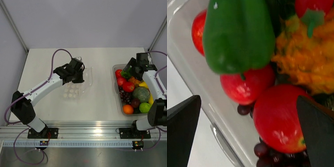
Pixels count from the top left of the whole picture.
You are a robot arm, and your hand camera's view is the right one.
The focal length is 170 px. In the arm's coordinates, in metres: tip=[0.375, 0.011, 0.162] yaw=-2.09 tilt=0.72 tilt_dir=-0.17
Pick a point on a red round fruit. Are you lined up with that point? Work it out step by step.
Red round fruit: pixel (279, 119)
Where the gripper would land, going straight down: (265, 79)
Error right in the picture ≈ 0.023 m
Error up in the picture ≈ -0.035 m
Picture right, in the arm's axes = (cos(yaw), sin(yaw)) = (cos(-2.09), sin(-2.09)) = (-0.496, -0.868)
Picture up, in the arm's axes = (-sin(yaw), cos(yaw)) = (0.868, -0.496)
Move = error right · picture right + error up · picture up = 0.023 · (-0.496, -0.868) + (-0.035) · (0.868, -0.496) = (-0.042, -0.003) m
Goal = tip + move = (0.375, 0.011) + (-0.042, -0.003) = (0.333, 0.008) m
Length of the move = √((-0.042)² + (-0.003)²) = 0.042 m
Lined up (within 0.02 m)? 0.042 ≥ 0.02, so no
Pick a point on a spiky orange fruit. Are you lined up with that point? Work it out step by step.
Spiky orange fruit: pixel (323, 52)
Where the gripper would land, going straight down: (265, 79)
Error right in the picture ≈ 0.063 m
Error up in the picture ≈ 0.037 m
Picture right, in the arm's axes = (cos(yaw), sin(yaw)) = (cos(-2.09), sin(-2.09)) = (-0.496, -0.868)
Picture up, in the arm's axes = (-sin(yaw), cos(yaw)) = (0.868, -0.496)
Move = error right · picture right + error up · picture up = 0.063 · (-0.496, -0.868) + 0.037 · (0.868, -0.496) = (0.001, -0.073) m
Goal = tip + move = (0.375, 0.011) + (0.001, -0.073) = (0.376, -0.062) m
Length of the move = √(0.001² + (-0.073)²) = 0.073 m
Lined up (within 0.02 m)? 0.073 ≥ 0.02, so no
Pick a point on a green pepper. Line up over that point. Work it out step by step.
Green pepper: pixel (237, 30)
Where the gripper would land, going straight down: (265, 79)
Error right in the picture ≈ -0.014 m
Error up in the picture ≈ 0.057 m
Picture right, in the arm's axes = (cos(yaw), sin(yaw)) = (cos(-2.09), sin(-2.09)) = (-0.496, -0.868)
Picture up, in the arm's axes = (-sin(yaw), cos(yaw)) = (0.868, -0.496)
Move = error right · picture right + error up · picture up = -0.014 · (-0.496, -0.868) + 0.057 · (0.868, -0.496) = (0.056, -0.016) m
Goal = tip + move = (0.375, 0.011) + (0.056, -0.016) = (0.431, -0.005) m
Length of the move = √(0.056² + (-0.016)²) = 0.058 m
Already lined up (within 0.02 m)? 0.058 ≥ 0.02, so no
